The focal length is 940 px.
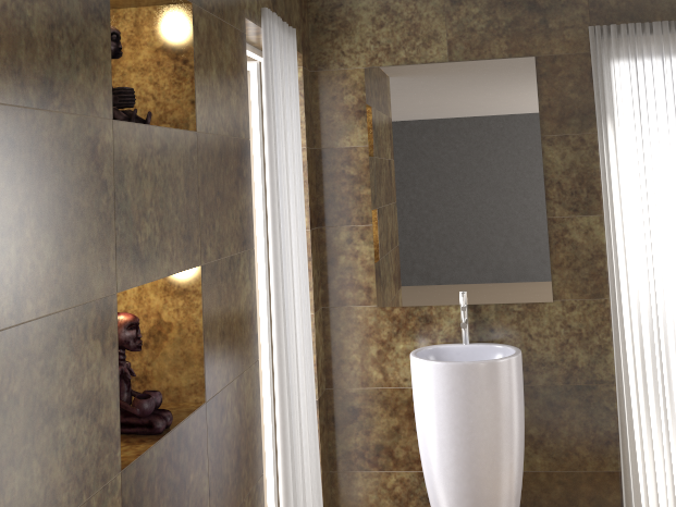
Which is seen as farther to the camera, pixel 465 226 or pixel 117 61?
pixel 465 226

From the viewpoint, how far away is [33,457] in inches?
64.6

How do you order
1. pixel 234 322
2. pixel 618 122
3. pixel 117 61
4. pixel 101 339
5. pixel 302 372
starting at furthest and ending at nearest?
pixel 618 122
pixel 302 372
pixel 234 322
pixel 117 61
pixel 101 339

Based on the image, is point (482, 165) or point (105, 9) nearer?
point (105, 9)

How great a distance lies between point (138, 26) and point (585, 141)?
2278mm

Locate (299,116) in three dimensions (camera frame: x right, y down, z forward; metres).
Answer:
(-0.15, -0.54, 3.73)

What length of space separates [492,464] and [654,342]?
88 cm

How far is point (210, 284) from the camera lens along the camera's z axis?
2650 mm

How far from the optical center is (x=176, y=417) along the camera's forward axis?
245 cm

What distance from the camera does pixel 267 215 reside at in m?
4.16

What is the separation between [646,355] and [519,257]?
25.8 inches

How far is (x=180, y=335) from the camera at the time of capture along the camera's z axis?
2.59 meters

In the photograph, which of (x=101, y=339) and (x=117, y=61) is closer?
(x=101, y=339)

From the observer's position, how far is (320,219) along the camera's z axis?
4.32 m

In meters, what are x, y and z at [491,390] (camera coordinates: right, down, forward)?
(0.60, 0.52, 3.85)

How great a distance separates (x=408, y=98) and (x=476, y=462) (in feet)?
5.06

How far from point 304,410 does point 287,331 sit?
389 millimetres

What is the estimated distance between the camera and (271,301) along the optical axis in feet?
13.6

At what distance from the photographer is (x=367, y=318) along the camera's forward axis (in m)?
4.33

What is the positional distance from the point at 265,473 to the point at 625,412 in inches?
60.5

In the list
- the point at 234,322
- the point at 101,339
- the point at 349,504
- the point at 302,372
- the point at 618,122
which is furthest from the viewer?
the point at 349,504

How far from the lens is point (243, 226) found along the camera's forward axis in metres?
3.01

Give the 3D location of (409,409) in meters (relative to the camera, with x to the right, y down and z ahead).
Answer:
(0.32, 0.67, 4.34)
